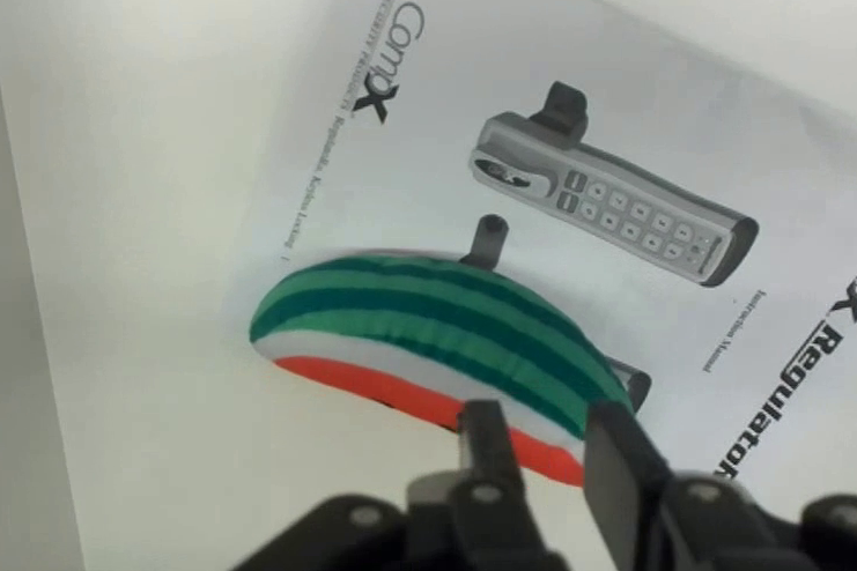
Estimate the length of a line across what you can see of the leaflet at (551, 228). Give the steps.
Physical size ~ 21.5 cm
Endpoints: (288, 107), (856, 369)
Apparent size = sqrt((856 - 288)**2 + (369 - 107)**2) = 626 px
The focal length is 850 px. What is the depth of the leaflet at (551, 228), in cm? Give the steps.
Distance = focal length * physical size / apparent size = 850 * 21.5 / 626 = 29.2 cm
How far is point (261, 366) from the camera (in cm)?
31.8
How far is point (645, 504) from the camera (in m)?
0.135
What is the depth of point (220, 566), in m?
0.360
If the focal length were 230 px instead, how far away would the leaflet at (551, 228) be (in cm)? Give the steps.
Distance = focal length * physical size / apparent size = 230 * 21.5 / 626 = 7.9 cm
